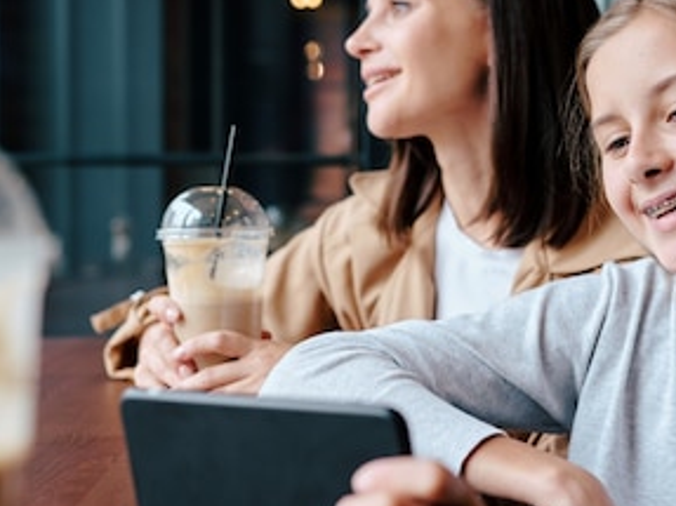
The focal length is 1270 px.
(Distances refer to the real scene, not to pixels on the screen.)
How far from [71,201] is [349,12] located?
1.18 meters

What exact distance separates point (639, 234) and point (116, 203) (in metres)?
3.37

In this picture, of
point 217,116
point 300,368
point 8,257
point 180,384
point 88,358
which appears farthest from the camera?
point 217,116

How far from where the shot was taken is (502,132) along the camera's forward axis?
1.90m

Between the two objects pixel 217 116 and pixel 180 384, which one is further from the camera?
pixel 217 116

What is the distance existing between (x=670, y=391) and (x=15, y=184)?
0.88 metres

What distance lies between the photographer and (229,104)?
182 inches

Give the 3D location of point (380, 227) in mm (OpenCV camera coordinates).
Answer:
(66, -40, 1975)

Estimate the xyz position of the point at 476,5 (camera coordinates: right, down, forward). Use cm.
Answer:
(21, -38, 195)

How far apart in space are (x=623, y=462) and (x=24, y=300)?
2.91 feet

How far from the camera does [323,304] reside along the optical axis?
2027mm

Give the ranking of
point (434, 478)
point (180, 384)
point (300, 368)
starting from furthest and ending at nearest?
point (180, 384)
point (300, 368)
point (434, 478)

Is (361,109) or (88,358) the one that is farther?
(361,109)

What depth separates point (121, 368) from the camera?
179 cm

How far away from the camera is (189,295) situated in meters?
1.60

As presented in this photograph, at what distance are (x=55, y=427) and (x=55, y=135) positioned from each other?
3.62 m

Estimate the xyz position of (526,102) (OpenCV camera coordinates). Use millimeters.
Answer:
(284, -227, 1913)

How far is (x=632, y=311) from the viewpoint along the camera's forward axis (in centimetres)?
131

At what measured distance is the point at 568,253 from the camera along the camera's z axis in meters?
1.75

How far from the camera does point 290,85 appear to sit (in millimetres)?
4593

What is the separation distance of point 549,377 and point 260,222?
50cm

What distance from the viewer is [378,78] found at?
199cm
